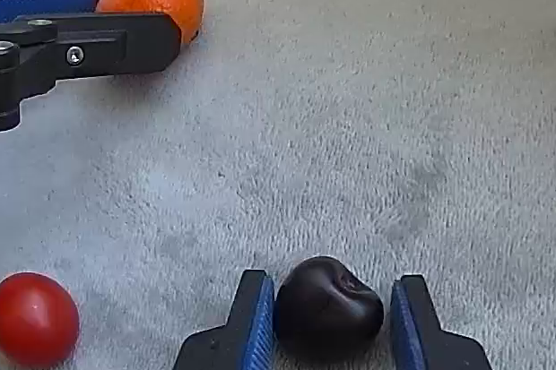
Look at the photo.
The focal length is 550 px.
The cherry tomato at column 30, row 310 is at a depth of 12 centimetres.
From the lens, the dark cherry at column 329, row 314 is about 11 centimetres away.
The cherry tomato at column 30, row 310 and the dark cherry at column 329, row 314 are 7 centimetres apart.
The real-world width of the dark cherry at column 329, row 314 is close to 2 centimetres.
